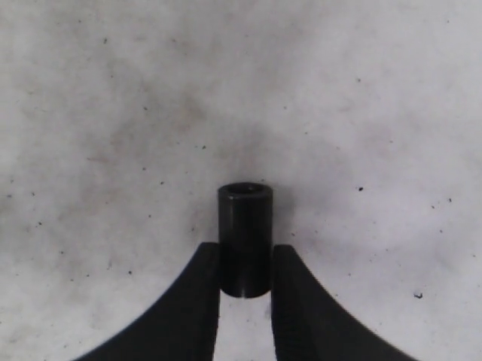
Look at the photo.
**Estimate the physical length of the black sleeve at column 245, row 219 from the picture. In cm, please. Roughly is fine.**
4 centimetres

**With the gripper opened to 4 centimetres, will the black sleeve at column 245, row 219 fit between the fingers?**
Yes

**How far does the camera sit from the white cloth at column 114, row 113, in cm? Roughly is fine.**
12 centimetres

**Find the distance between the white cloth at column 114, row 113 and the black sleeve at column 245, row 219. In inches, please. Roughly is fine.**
2 inches

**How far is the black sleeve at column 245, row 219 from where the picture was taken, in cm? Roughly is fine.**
11 centimetres

